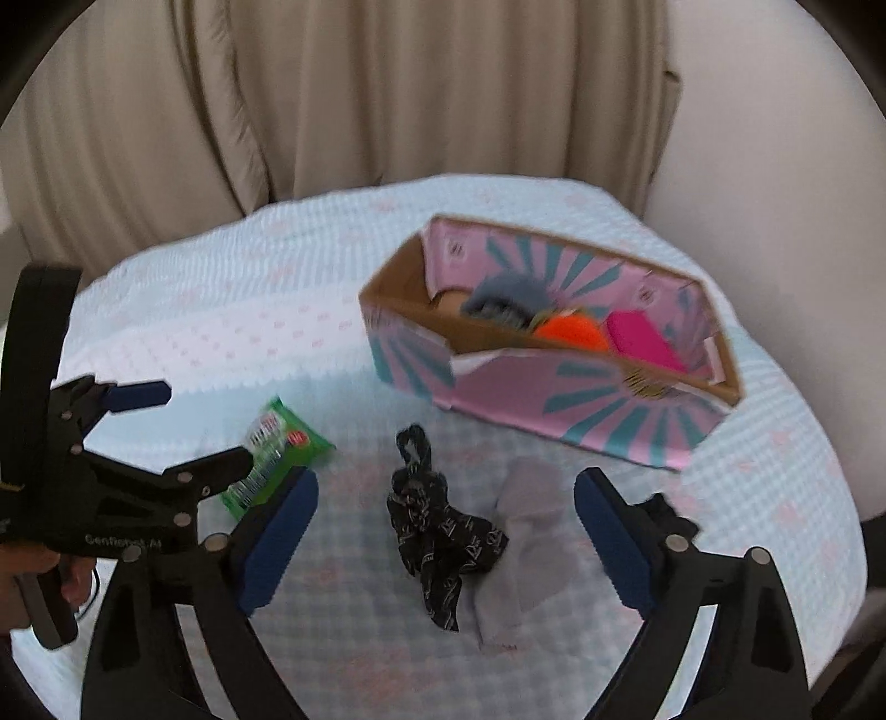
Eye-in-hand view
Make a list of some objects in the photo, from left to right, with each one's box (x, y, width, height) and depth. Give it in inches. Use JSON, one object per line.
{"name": "pink cardboard box", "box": [360, 216, 383, 254], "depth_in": 8.9}
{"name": "black patterned cloth", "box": [387, 425, 121, 207], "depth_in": 7.5}
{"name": "grey cloth bundle", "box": [461, 271, 94, 59], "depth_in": 11.7}
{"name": "light grey cloth", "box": [475, 457, 103, 195], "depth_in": 8.1}
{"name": "orange cloth", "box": [533, 313, 77, 39], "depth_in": 10.4}
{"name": "bright pink object", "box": [605, 311, 82, 62], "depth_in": 11.0}

